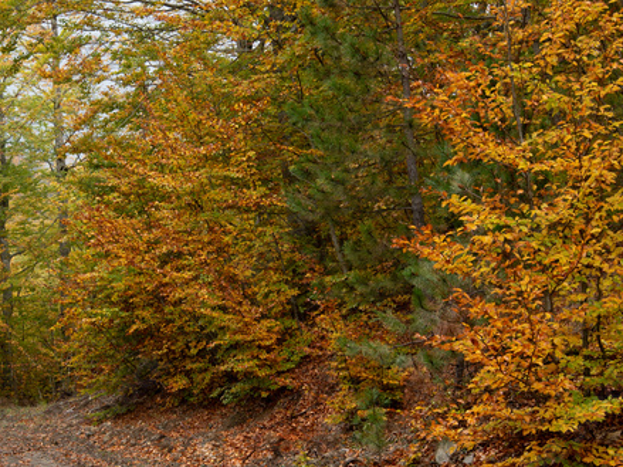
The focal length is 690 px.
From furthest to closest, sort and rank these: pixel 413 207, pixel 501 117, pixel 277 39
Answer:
pixel 277 39 → pixel 413 207 → pixel 501 117

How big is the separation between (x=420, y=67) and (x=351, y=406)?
4.32 meters

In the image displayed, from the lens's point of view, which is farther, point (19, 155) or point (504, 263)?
point (19, 155)

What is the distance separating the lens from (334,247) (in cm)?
1058

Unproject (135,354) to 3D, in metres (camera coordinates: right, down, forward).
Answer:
(-3.51, 2.40, 13.32)

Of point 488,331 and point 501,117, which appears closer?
point 488,331

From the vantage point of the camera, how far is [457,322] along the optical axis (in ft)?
24.4

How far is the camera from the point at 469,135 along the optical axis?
6.23 meters

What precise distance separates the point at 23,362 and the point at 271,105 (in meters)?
14.0

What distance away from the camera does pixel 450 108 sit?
639 cm

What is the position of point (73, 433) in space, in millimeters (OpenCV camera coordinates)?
(-4883, 4127, 13471)

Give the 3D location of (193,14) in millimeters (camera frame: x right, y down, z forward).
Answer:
(-2338, -4265, 13429)

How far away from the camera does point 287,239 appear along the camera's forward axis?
445 inches

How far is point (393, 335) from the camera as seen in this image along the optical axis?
895cm

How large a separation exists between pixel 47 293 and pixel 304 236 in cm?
1086

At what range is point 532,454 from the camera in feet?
19.2

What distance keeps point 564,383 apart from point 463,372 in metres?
2.50

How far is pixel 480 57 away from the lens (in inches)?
361

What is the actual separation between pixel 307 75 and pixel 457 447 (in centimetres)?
527

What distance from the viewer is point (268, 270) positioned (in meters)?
11.0

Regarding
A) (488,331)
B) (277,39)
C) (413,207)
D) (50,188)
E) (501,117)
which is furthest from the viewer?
(50,188)

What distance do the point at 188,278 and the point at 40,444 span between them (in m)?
5.13
